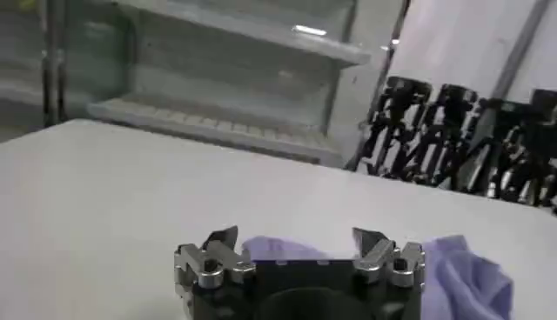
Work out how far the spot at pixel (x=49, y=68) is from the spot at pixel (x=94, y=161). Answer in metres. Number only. 0.582
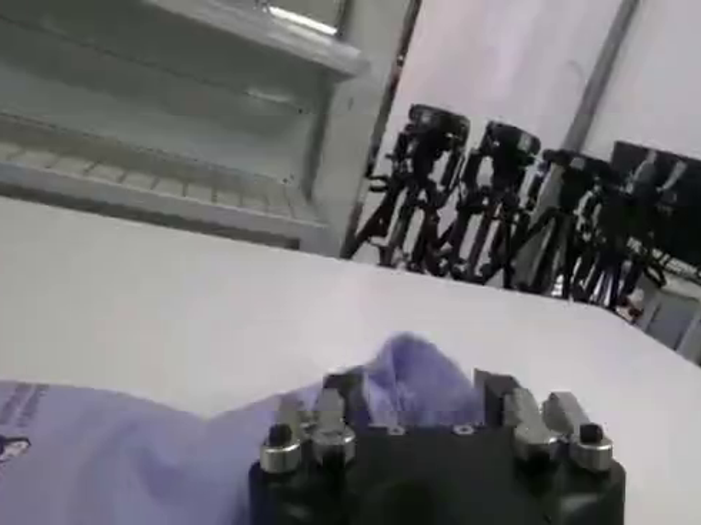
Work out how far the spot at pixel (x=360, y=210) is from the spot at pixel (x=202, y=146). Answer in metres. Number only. 0.557
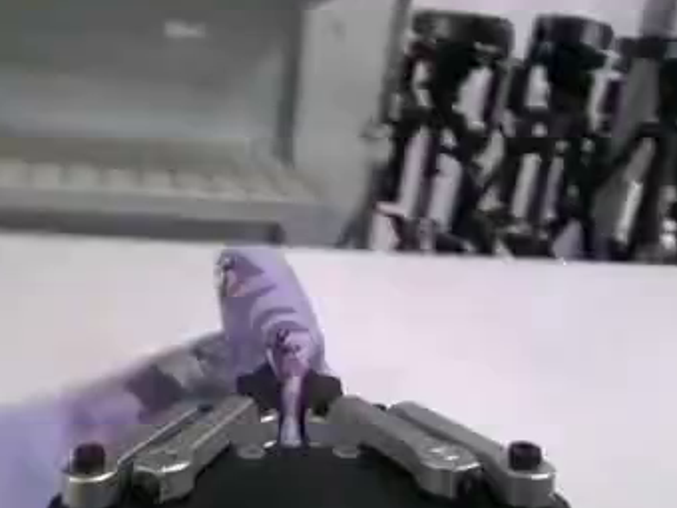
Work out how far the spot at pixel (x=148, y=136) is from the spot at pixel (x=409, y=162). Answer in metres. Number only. 0.520
